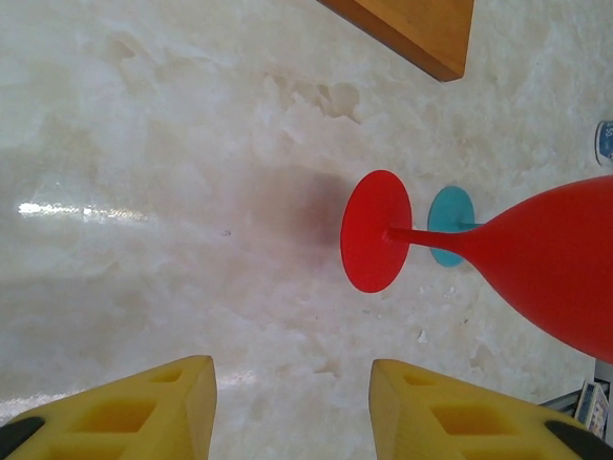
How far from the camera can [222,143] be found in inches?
9.34

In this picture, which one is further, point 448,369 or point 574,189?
point 448,369

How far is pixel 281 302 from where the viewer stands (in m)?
0.27

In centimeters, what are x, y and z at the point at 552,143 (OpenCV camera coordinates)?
(30.4, -10.7, 51.8)

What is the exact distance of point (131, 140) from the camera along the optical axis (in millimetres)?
205

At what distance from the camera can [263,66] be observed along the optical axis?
0.826 feet

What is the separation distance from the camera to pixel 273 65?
0.840ft

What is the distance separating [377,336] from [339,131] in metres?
0.16

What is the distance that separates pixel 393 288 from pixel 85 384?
0.755 ft

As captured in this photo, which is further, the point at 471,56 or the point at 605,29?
the point at 605,29

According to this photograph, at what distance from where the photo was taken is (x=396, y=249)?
27.0 centimetres

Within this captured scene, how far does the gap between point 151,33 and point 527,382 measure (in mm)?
542

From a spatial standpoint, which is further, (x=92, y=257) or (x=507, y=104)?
(x=507, y=104)

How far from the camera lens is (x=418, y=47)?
0.32 metres

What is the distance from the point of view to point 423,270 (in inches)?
14.35

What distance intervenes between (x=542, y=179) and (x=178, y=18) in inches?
17.97

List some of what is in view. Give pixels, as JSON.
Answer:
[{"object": "blue glass", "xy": [449, 224]}]

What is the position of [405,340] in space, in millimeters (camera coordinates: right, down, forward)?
(84, 94, 353)
